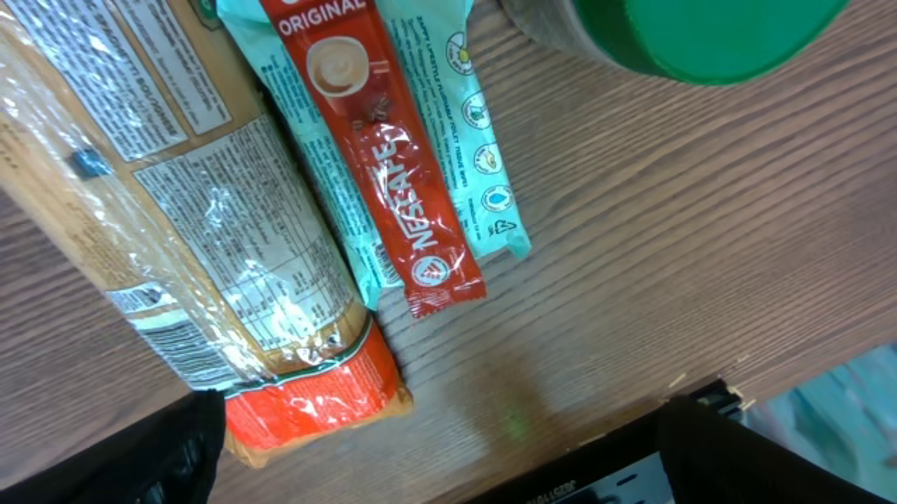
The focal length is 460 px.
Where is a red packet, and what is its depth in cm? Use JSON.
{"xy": [331, 30], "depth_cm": 12.4}
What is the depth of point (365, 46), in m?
0.127
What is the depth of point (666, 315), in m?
0.274
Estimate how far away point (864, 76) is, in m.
0.220
